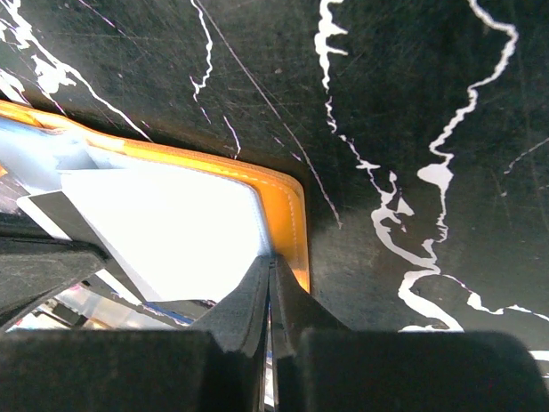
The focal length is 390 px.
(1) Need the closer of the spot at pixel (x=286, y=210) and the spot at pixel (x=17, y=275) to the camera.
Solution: The nearer one is the spot at pixel (x=286, y=210).
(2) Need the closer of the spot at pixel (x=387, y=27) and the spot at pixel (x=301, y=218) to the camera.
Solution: The nearer one is the spot at pixel (x=387, y=27).
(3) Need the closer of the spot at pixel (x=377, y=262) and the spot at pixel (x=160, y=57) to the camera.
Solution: The nearer one is the spot at pixel (x=160, y=57).
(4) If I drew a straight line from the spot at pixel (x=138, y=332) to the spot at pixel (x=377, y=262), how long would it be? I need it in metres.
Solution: 0.101 m or so.
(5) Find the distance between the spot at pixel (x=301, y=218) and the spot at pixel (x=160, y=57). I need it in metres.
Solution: Somewhere around 0.058 m.
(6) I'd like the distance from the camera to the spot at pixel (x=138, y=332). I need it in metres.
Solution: 0.033 m.
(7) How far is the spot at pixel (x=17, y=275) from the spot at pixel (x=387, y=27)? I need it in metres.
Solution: ~0.144 m
